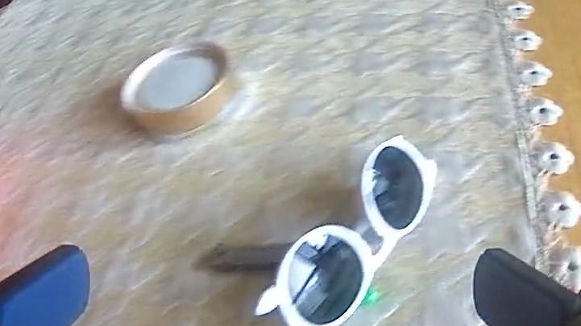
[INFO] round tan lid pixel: (176, 88)
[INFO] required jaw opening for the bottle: can't see any bottle
